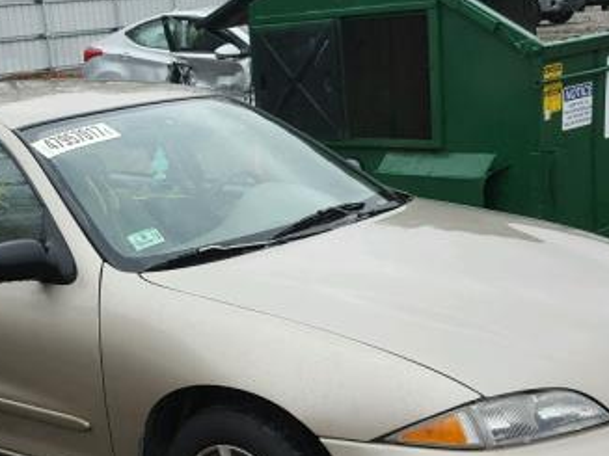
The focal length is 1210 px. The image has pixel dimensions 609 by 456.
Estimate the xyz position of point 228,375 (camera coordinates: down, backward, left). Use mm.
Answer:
(397, -3240, 205)

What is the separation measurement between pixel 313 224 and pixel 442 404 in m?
1.20

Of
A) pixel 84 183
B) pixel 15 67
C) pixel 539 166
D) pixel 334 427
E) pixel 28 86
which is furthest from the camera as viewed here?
pixel 15 67

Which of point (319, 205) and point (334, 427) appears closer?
point (334, 427)

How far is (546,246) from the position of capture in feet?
13.2

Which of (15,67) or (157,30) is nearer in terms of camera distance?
(157,30)

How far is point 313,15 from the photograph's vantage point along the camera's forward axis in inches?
292

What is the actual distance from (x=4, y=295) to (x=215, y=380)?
92 cm

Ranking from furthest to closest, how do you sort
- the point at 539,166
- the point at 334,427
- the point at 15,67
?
the point at 15,67, the point at 539,166, the point at 334,427

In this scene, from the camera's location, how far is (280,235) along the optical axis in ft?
12.9

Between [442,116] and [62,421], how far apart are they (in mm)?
3733

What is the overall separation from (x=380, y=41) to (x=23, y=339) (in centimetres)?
393

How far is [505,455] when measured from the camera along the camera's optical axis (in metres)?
2.96

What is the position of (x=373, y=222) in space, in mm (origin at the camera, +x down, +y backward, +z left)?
(-18, -4122, -231)

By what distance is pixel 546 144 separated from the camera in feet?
21.5

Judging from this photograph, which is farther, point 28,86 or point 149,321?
point 28,86

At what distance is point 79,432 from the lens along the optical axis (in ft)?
12.1

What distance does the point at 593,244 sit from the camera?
4.15 meters

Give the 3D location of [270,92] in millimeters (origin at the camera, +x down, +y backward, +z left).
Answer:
(-873, -7834, 218)

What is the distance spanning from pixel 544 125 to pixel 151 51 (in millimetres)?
9799

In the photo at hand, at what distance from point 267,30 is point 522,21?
231 centimetres

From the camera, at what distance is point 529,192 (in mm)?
6604

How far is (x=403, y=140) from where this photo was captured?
715cm
